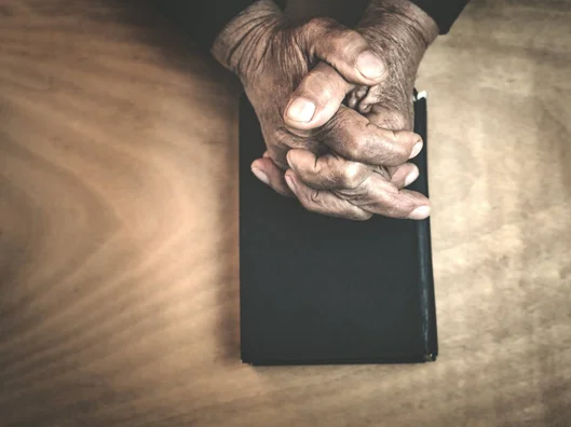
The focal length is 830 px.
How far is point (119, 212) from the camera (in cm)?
63.4
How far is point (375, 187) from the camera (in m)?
0.572
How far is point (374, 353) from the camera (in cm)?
59.6
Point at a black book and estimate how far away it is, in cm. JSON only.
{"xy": [330, 275], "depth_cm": 60.6}
